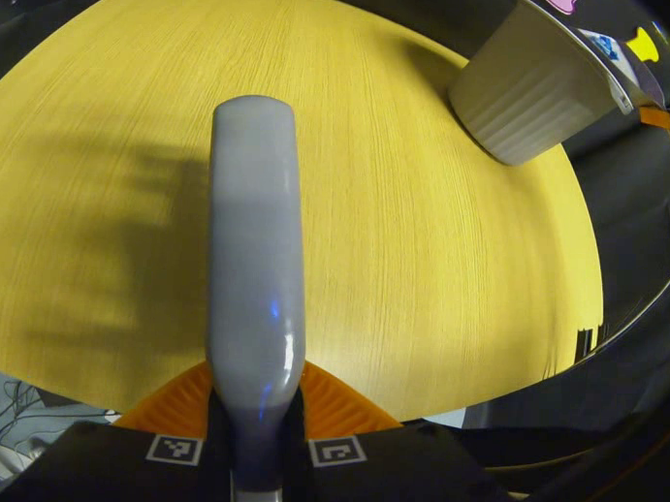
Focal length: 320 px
Of the broom at (256, 245) and point (230, 88), nearest the camera position is the broom at (256, 245).
The actual distance between the desktop at (105, 158) and the broom at (256, 245) is close to 7.7 in.
Between point (464, 245) and the desktop at (105, 158), the one closer to the camera is the desktop at (105, 158).
The z-distance from the camera to point (170, 113) is 8.8 in.
The Euclidean distance from point (399, 217) to point (464, 245) measures 3.7 in.
Depth-wise, of point (312, 28) and point (399, 217), the nearer is point (399, 217).
From point (230, 88) to point (312, 28) it is 8.4 in.
